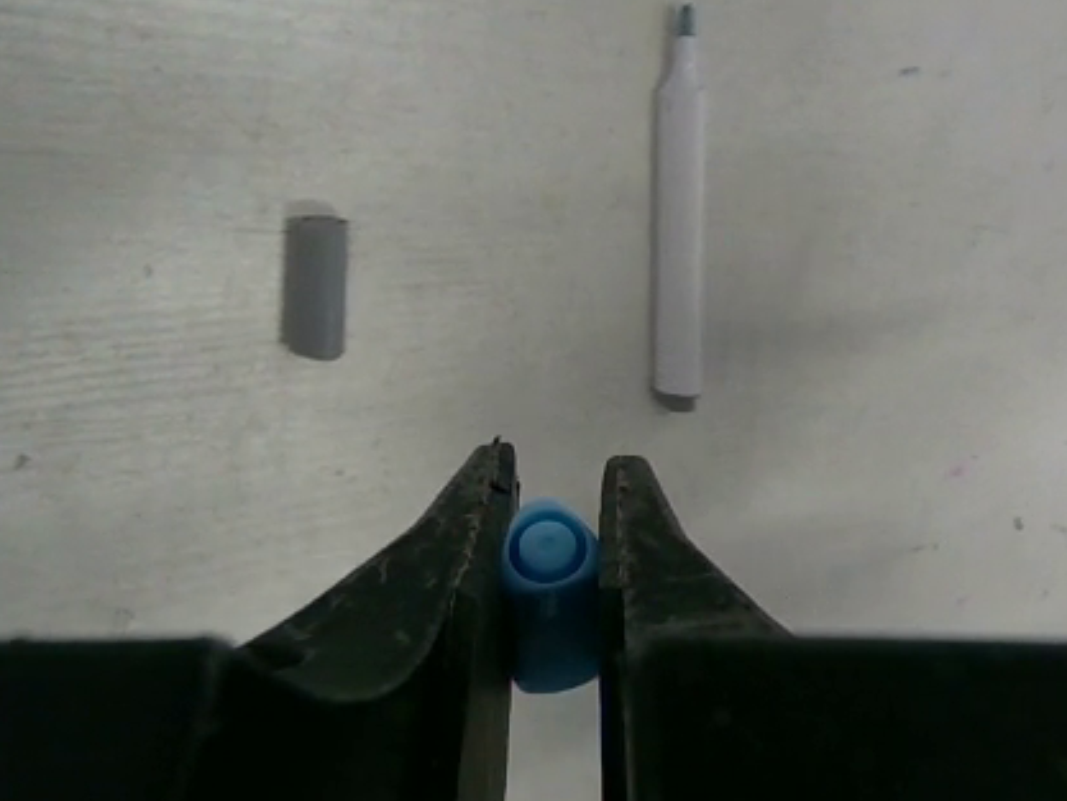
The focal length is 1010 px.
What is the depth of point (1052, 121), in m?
0.371
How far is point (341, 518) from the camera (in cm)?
25.0
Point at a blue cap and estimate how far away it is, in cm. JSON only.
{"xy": [551, 551], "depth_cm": 11.9}
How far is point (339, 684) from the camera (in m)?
0.066
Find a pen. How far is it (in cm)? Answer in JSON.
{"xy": [681, 103], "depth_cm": 26.0}
